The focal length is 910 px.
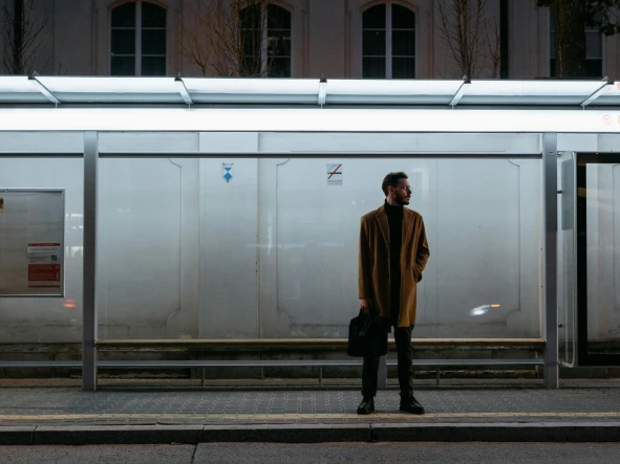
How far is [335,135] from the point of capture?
9462 mm

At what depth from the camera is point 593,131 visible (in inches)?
342

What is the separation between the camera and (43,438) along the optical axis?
6.79m

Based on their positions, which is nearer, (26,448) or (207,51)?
(26,448)

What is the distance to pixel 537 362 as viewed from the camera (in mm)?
9017

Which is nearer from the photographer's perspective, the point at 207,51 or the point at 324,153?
the point at 324,153

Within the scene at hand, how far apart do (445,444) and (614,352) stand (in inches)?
108

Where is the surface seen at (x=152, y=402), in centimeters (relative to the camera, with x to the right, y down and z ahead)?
(-140, 152, 806)

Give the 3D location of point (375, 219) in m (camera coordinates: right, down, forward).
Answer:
(0.54, -0.10, 7.55)

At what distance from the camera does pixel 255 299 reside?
9495 mm

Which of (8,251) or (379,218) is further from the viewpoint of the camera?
(8,251)

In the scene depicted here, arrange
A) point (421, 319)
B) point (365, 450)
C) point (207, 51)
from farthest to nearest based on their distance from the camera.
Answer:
point (207, 51), point (421, 319), point (365, 450)

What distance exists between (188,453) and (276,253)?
10.9 feet

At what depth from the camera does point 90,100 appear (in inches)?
352

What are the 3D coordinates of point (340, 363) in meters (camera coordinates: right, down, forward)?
(0.30, 1.30, 8.94)

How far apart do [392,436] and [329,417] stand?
2.08ft

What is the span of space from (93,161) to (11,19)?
679 centimetres

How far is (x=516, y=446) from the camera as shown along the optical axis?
265 inches

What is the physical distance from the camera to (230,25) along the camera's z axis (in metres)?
13.3

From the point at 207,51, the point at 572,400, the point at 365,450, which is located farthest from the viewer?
the point at 207,51

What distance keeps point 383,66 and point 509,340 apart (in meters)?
7.17

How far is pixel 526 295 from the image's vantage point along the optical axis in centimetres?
952

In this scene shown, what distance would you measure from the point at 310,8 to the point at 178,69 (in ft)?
7.91
